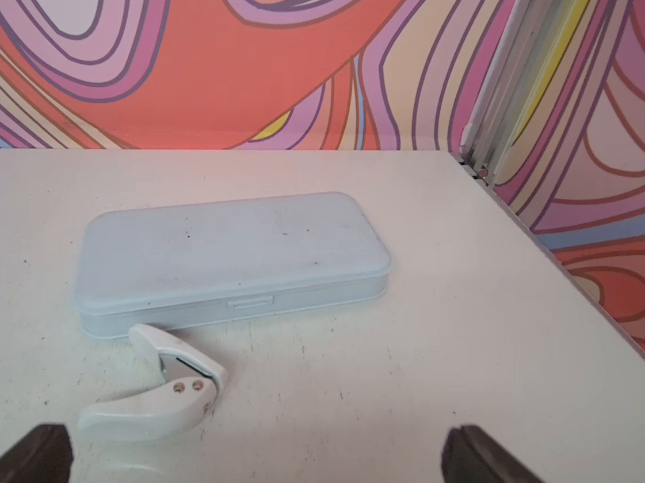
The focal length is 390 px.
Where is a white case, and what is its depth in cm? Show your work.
Pixel: (181, 265)
Edge pixels: (77, 280), (378, 237)
Apparent size = sqrt((378 - 77)^2 + (280 - 237)^2) = 304 px
Actual size ≈ 19.6 cm
Depth = focal length * actual size / apparent size = 390 * 19.6 / 304 = 25.1 cm
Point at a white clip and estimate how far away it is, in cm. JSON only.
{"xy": [154, 414], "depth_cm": 17.9}
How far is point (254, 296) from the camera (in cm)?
24.3
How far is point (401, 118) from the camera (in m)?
0.453
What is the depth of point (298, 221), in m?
0.282
